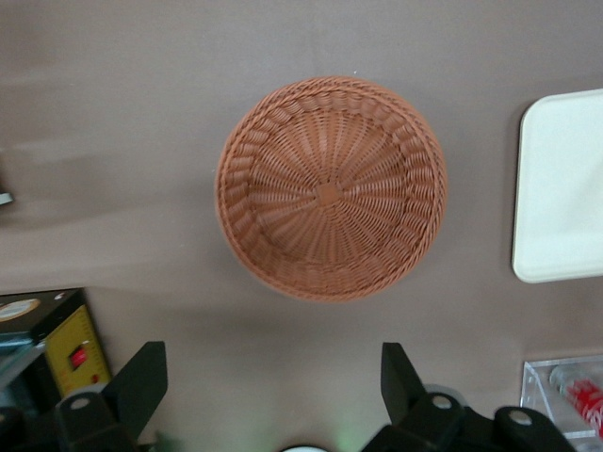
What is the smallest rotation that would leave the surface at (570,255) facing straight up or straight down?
0 degrees.
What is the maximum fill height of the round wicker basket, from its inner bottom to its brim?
0.05 m.
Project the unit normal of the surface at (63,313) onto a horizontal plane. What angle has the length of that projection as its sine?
90 degrees.
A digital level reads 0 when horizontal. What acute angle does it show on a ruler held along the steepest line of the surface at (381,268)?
53 degrees.
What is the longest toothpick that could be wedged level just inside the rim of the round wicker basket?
0.27 m.
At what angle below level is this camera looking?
72 degrees.
